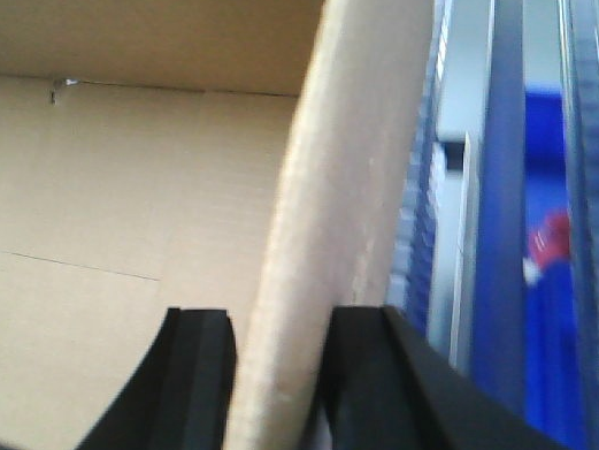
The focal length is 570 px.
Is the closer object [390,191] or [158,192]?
[390,191]

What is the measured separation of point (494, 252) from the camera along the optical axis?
0.486 m

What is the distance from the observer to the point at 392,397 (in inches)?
3.46

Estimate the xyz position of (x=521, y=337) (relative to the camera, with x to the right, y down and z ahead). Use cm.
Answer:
(16.9, 8.6, 44.6)

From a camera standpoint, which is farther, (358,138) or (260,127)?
(260,127)

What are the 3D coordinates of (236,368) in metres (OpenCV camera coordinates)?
(-0.011, 0.026, 0.102)

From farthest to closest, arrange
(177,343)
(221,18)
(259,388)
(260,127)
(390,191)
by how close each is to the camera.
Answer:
(260,127)
(221,18)
(390,191)
(177,343)
(259,388)

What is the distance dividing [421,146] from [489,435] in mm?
486

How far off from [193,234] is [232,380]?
24.6 centimetres

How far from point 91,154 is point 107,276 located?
0.277 ft

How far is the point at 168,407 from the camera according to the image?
3.23 inches

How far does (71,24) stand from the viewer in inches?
11.58

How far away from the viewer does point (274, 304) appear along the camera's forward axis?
0.080 metres

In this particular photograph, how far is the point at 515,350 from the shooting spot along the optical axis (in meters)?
0.441

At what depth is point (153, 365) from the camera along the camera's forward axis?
0.095m

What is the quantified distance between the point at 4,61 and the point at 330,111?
1.139 ft

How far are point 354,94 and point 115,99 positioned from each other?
301 millimetres

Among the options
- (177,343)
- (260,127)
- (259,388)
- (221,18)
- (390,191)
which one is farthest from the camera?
(260,127)

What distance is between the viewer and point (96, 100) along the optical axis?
0.373 metres

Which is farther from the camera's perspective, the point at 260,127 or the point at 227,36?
the point at 260,127

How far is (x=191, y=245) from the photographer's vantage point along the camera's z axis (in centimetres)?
33.6

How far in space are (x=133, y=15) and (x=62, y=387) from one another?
0.215m

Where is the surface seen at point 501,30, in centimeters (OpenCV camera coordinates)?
(24.0, -23.1, 66.7)
